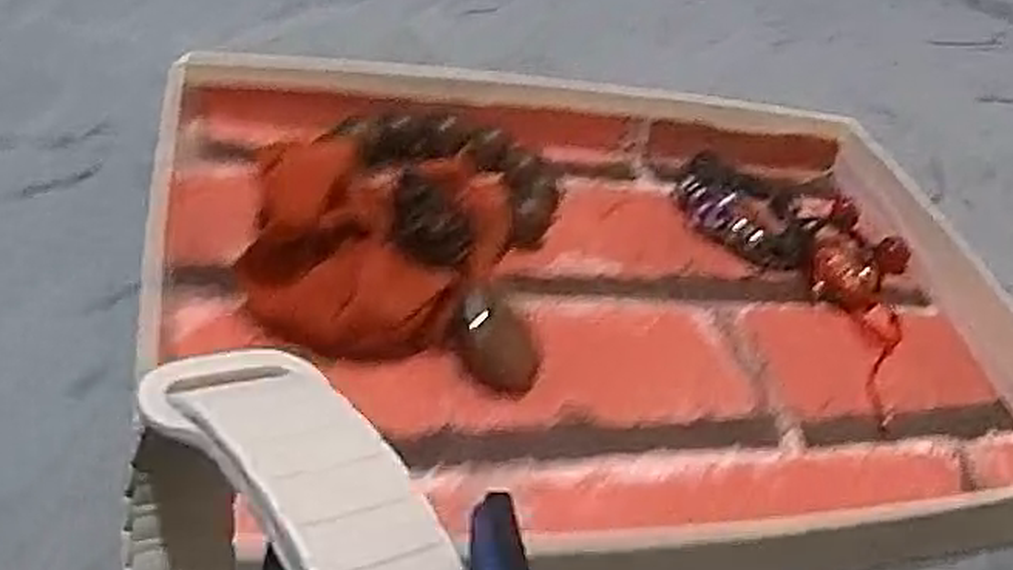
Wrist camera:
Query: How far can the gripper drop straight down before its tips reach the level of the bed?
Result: around 10.6 cm
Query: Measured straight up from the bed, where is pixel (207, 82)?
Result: around 2.0 cm
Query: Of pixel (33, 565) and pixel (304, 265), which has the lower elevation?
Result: pixel (33, 565)
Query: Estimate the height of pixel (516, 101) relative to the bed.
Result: around 2.0 cm
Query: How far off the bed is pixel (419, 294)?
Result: around 2.7 cm
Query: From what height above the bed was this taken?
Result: around 21.4 cm
